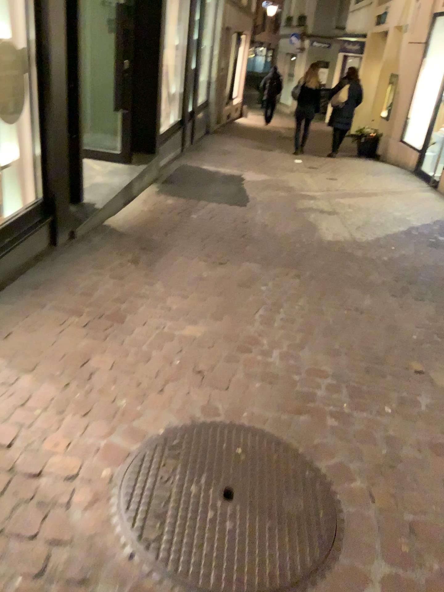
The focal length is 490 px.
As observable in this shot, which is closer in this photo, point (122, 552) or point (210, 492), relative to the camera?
point (122, 552)

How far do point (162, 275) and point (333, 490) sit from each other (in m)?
1.90

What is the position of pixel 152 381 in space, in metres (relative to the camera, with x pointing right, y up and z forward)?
(-0.29, -0.39, 2.11)

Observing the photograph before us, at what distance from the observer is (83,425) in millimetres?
1790

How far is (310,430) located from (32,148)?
2.28m

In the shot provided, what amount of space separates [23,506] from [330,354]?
1.64m

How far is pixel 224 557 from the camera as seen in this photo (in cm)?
137

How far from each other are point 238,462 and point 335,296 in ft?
6.06

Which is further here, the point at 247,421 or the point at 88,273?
the point at 88,273

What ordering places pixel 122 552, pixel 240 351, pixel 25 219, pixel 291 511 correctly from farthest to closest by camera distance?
pixel 25 219 → pixel 240 351 → pixel 291 511 → pixel 122 552

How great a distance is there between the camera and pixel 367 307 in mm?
3230

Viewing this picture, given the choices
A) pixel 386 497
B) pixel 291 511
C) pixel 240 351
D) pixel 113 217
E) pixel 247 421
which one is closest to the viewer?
pixel 291 511

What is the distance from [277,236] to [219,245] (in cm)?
73

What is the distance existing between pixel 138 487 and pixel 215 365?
82 centimetres

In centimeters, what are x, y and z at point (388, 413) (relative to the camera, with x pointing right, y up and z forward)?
(72, -54, 213)

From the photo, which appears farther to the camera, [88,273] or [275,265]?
[275,265]

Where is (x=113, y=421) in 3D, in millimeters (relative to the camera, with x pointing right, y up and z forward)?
(-403, -490, 1841)

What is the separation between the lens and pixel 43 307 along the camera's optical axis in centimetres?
257

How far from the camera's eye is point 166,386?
2096 mm

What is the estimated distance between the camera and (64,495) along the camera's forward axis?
4.90 ft

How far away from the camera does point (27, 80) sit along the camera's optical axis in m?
2.82

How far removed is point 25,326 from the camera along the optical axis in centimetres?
238

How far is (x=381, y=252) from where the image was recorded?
446cm
